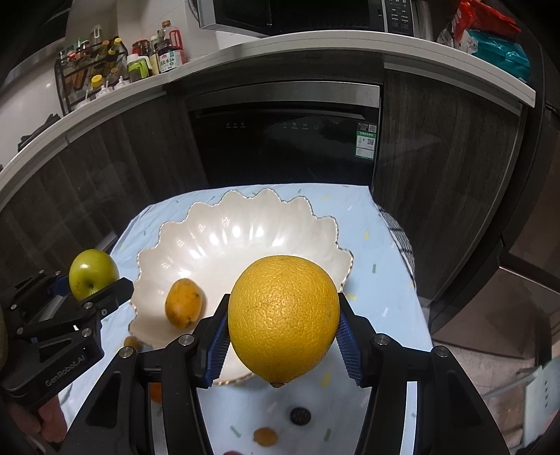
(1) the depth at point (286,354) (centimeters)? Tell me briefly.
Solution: The camera is 8 centimetres from point (286,354).
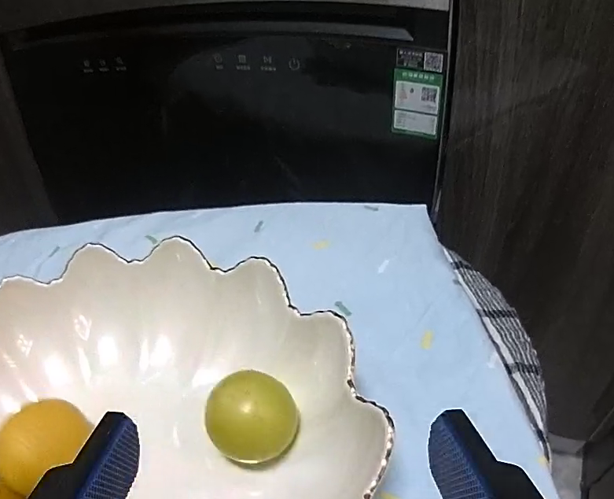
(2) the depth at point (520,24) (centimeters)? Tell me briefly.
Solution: The camera is 35 centimetres from point (520,24).
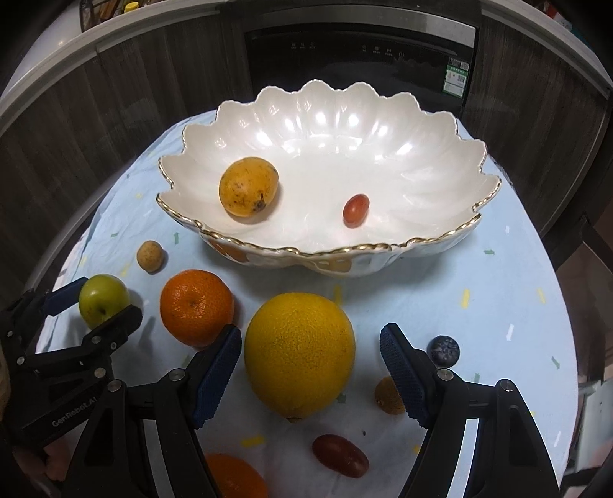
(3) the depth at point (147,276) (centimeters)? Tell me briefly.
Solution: The camera is 17 centimetres from point (147,276).
